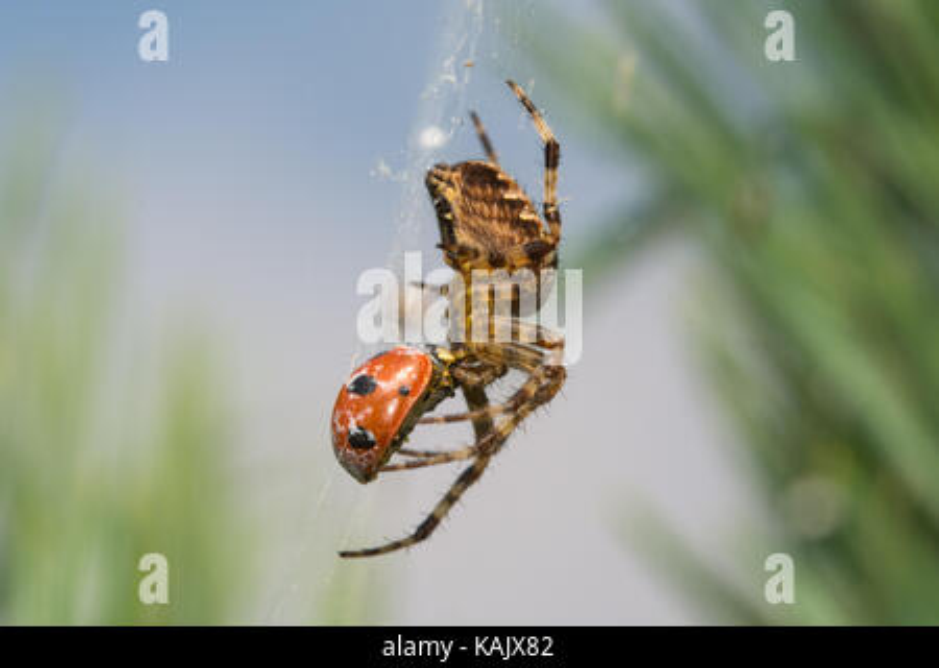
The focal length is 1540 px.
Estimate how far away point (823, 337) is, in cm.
6.5
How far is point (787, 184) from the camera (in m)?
0.07
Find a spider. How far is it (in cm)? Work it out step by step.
Position in the image: (462, 366)
Endpoints: (378, 554), (541, 115)
Size in pixels = sqrt((541 - 378)**2 + (554 - 115)**2) = 468 px
Physical size ~ 2.5 cm
Depth = focal length * physical size / size in pixels = 1540 * 2.5 / 468 = 8.2 cm
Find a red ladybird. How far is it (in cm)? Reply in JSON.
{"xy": [384, 408], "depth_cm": 7.6}
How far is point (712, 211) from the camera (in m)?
0.07
